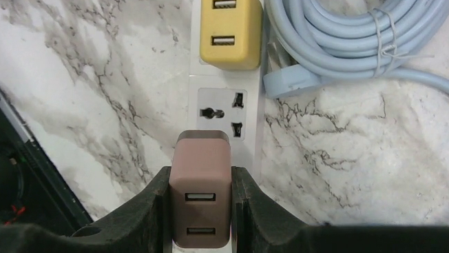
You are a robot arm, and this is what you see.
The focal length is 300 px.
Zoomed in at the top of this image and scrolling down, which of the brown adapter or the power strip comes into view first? The power strip.
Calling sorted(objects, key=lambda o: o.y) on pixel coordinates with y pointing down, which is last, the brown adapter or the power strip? The brown adapter.
